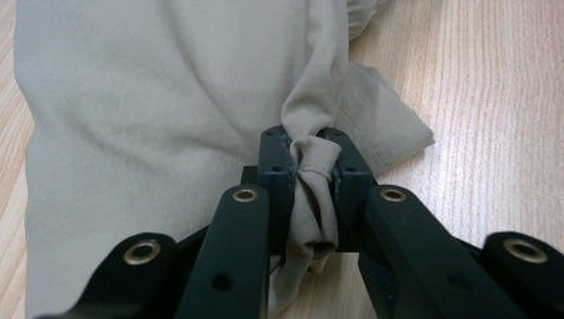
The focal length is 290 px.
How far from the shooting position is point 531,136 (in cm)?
10.8

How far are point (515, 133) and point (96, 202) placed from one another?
0.168m

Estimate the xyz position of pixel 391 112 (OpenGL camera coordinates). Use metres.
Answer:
(0.041, 0.018, -0.107)

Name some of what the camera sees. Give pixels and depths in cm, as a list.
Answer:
- cloth (152, 100): 12.8 cm

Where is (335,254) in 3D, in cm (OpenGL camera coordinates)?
(1.9, -3.4, -10.4)

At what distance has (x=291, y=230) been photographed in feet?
0.273

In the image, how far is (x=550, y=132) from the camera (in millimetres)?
107

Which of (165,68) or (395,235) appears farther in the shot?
(165,68)

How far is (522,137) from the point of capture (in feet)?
0.356

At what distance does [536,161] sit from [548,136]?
12 millimetres

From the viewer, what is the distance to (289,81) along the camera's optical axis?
11.0 centimetres

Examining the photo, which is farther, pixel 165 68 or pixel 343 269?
pixel 165 68

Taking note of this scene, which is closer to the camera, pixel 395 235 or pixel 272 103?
pixel 395 235

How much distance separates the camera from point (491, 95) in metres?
0.118

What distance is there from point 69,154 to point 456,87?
0.574 ft

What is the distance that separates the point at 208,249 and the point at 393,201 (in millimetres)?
45

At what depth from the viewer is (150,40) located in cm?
13.8

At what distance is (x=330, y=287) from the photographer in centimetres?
10.2
